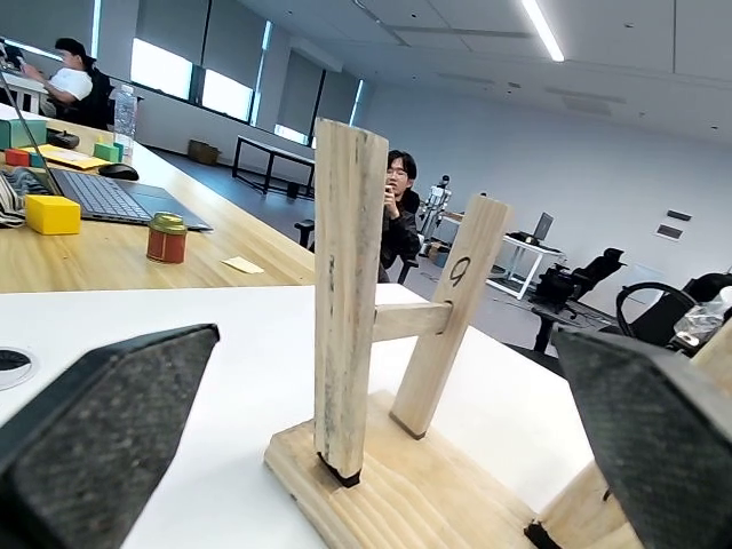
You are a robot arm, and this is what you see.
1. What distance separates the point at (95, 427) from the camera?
5.4 cm
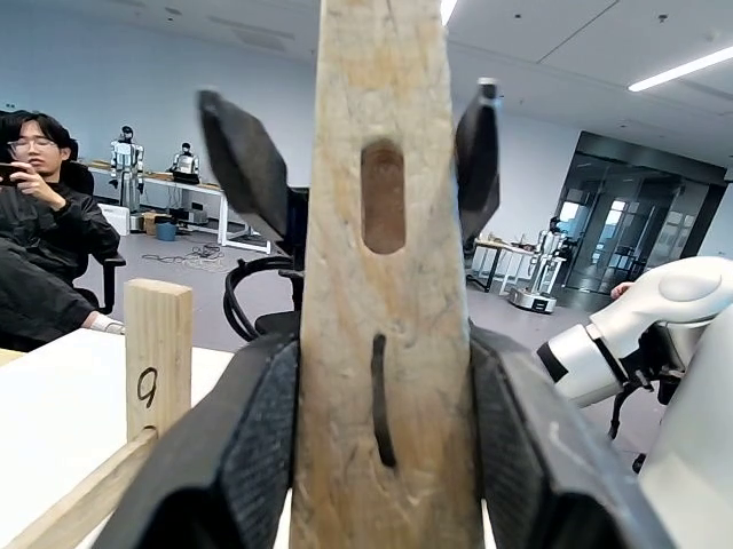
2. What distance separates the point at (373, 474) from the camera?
7.4 cm
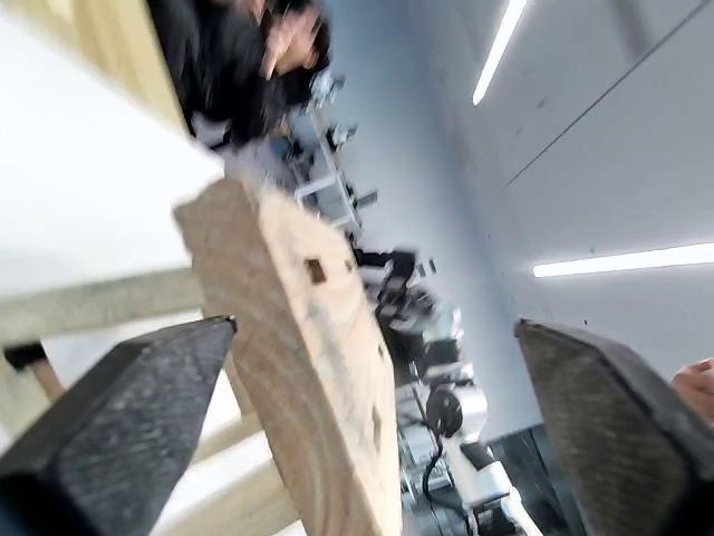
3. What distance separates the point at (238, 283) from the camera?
11.4 cm
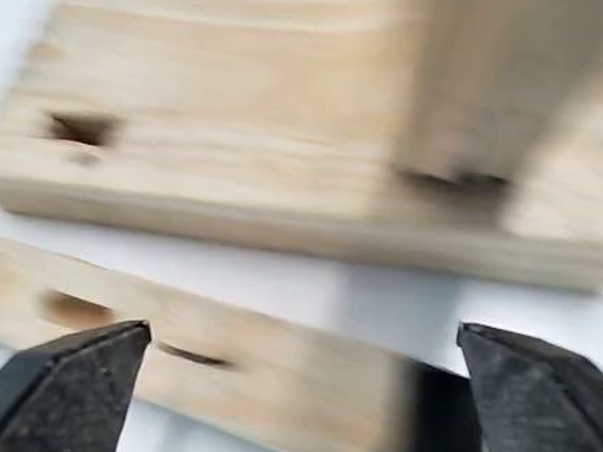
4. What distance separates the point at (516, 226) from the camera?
12.4 cm
